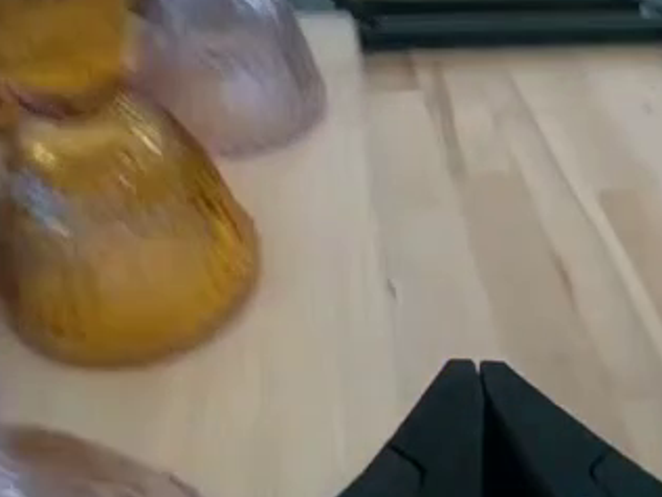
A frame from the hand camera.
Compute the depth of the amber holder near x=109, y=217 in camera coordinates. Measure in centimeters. around 16.2 cm
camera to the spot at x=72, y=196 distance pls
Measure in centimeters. around 16.2 cm
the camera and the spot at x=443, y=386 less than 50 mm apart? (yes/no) no
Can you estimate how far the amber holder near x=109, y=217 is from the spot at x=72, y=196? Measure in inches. around 0.4 in
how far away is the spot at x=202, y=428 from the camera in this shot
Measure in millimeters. around 160 mm
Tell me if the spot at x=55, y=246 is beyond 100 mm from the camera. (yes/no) yes
